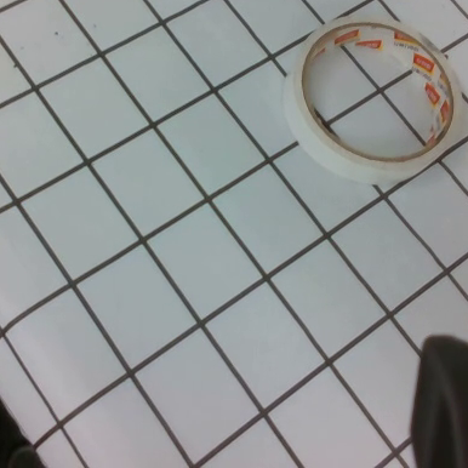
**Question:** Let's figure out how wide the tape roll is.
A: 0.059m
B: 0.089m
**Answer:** B

